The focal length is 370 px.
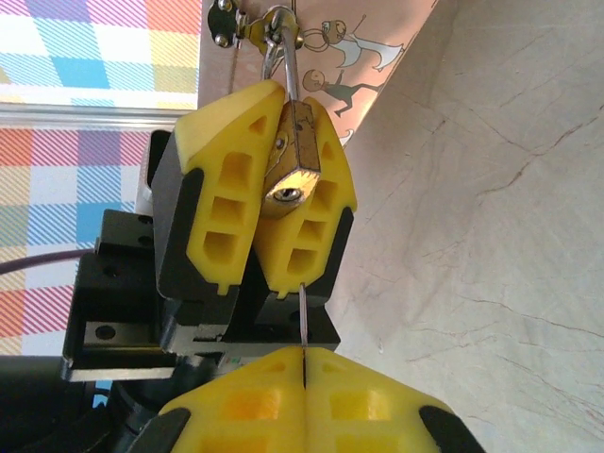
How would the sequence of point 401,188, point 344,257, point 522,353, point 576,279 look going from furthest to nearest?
1. point 344,257
2. point 401,188
3. point 522,353
4. point 576,279

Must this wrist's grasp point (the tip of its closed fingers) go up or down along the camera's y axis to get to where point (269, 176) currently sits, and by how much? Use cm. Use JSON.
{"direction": "up", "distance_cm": 5.1}

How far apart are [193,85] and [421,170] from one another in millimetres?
720

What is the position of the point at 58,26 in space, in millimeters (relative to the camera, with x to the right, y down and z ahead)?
(-401, -338, 617)

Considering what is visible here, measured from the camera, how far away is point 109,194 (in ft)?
2.66

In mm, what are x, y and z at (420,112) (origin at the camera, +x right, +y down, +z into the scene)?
(69, -65, 209)

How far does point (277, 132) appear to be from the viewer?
111 mm

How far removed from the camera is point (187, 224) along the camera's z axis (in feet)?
0.35

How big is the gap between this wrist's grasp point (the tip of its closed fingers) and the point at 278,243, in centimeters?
4.3

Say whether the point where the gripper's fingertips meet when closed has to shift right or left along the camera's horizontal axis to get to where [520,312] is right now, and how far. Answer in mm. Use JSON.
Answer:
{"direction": "right", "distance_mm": 92}

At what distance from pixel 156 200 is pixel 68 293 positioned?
0.74 m

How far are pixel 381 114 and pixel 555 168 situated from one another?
5.08 inches

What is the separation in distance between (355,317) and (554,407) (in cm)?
16.7

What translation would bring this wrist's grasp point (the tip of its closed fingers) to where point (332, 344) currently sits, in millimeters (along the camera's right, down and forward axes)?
(12, 11, 52)

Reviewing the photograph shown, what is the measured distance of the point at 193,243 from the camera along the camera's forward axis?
10.8 cm

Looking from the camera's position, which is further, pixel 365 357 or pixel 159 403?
pixel 365 357

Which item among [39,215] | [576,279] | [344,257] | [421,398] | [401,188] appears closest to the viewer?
[421,398]

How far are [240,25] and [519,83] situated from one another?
11.3cm

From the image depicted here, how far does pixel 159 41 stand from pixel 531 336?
74.1cm

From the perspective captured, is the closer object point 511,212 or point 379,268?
point 511,212

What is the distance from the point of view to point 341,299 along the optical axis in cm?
32.6

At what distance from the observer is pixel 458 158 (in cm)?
18.3

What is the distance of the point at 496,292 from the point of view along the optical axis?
0.17 metres

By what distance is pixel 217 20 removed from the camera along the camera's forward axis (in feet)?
0.46

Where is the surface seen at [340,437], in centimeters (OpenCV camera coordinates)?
(0.7, 3.3, 5.8)

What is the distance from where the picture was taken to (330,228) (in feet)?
0.42

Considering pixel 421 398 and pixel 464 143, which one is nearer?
pixel 421 398
